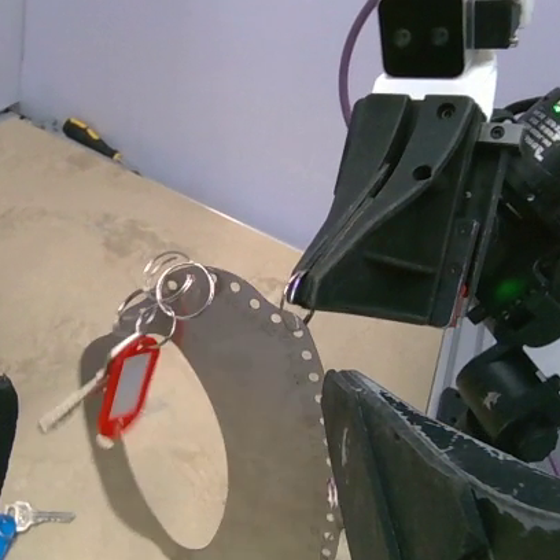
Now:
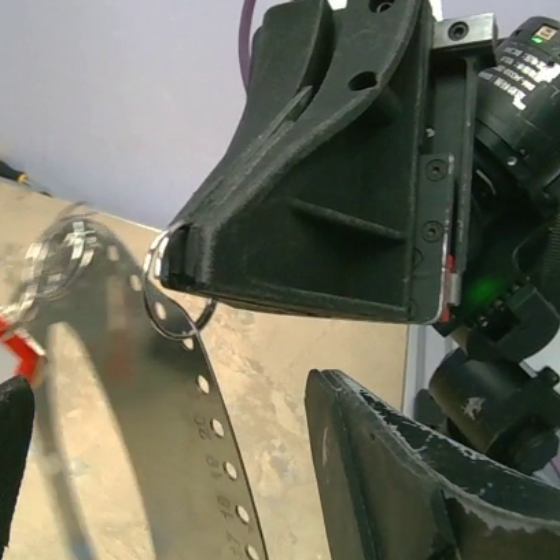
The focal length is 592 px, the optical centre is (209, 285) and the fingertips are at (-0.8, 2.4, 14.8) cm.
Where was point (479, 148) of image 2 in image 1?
[507, 189]
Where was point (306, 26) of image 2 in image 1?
[393, 115]
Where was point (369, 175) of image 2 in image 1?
[419, 229]
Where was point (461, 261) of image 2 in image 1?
[473, 287]
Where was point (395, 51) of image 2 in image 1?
[447, 153]
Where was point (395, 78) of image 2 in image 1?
[446, 168]
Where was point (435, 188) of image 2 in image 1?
[461, 242]
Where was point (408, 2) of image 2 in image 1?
[463, 117]
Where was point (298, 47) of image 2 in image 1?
[385, 130]
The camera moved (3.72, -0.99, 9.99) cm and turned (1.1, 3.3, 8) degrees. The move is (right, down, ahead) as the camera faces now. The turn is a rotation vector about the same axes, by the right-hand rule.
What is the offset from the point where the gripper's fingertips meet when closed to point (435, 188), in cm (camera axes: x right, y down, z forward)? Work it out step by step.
Match in image 1: (461, 242)
Lens distortion: too large to triangulate
Depth by eye ≈ 17.0 cm
Right of the camera = (x − centre x) × depth / focal length = (435 − 209) × 17.0 / 592 = 6.5 cm
Down from the camera = (y − centre y) × depth / focal length = (188 − 285) × 17.0 / 592 = -2.8 cm
From the fingertips = (right, down, depth) − fingertips = (6.5, -2.8, 17.0) − (-0.8, 2.4, 14.8) = (7.3, -5.2, 2.2) cm
Between the fingers? no
